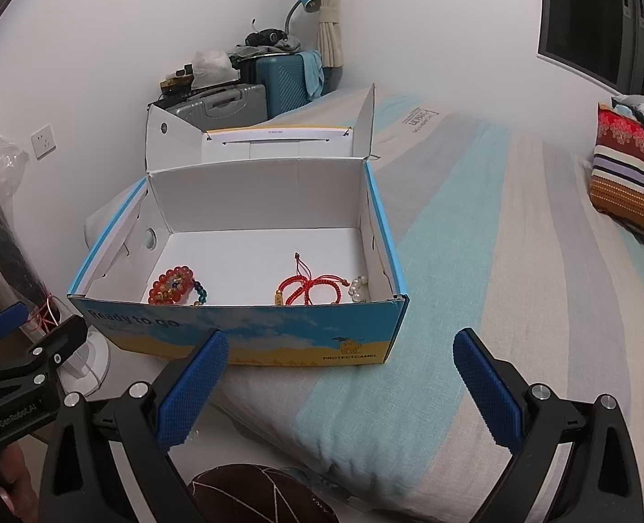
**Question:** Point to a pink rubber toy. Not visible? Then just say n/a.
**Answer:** n/a

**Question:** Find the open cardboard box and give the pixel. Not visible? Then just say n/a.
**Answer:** 246,340

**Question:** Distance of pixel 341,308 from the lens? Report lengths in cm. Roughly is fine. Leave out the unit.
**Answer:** 20

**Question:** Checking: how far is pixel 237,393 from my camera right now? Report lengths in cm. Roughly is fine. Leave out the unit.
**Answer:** 28

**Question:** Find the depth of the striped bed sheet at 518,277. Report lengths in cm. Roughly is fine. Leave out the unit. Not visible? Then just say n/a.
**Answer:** 35

